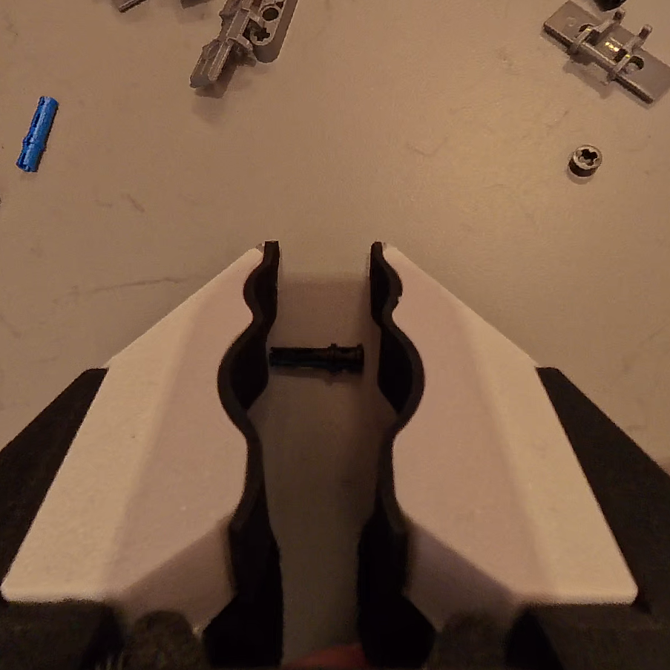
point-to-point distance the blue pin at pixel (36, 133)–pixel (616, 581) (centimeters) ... 18.4
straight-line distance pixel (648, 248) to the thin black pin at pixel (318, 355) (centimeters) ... 9.0
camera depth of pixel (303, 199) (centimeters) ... 16.8
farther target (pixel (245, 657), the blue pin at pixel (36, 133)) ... blue pin at pixel (36, 133)
